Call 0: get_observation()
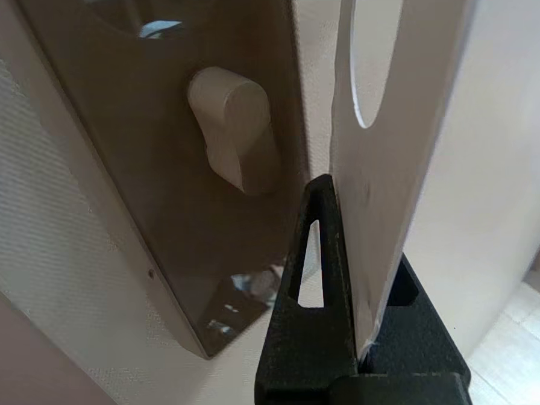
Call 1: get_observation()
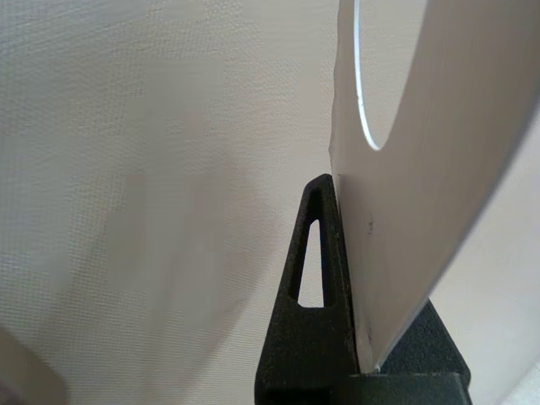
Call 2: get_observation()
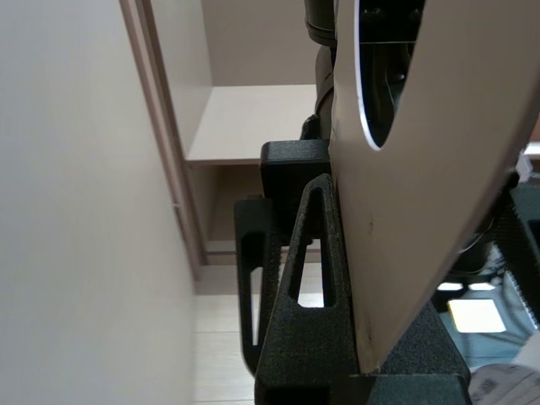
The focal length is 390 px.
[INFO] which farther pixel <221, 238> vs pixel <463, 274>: Pixel <221, 238>.
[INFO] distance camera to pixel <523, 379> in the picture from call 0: 0.913 metres.
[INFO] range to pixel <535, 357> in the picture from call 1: 0.908 metres.
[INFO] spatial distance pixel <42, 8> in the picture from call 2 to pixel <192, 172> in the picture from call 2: 0.635 metres.
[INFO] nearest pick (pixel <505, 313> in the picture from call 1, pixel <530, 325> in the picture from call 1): Pixel <505, 313> in the picture from call 1.
